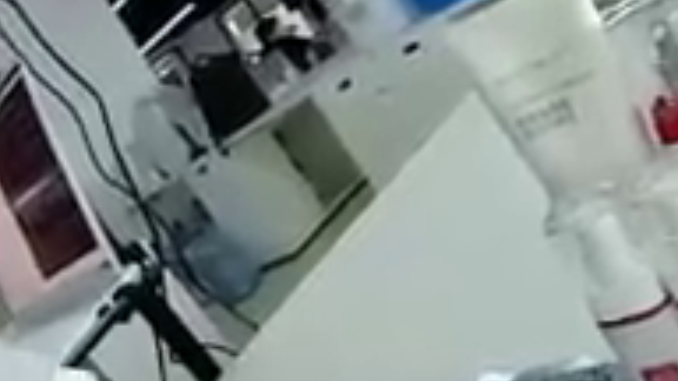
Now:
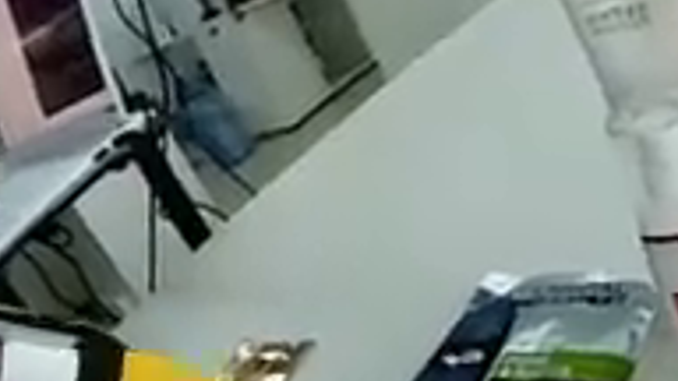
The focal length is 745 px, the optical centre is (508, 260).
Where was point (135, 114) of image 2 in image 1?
[130, 266]
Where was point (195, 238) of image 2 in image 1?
[208, 378]
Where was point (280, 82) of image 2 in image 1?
[275, 212]
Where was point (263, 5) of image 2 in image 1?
[246, 137]
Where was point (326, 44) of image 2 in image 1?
[316, 167]
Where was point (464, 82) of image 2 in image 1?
[443, 190]
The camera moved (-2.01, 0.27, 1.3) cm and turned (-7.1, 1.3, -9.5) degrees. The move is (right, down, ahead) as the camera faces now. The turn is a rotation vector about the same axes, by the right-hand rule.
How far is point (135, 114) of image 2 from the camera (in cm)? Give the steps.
Same point in image 1: (130, 266)
Lens distortion: too large to triangulate
Estimated depth ≈ 62.0 cm
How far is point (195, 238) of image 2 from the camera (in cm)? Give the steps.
Same point in image 1: (208, 378)
Lens distortion: too large to triangulate
Estimated depth ≈ 85.0 cm
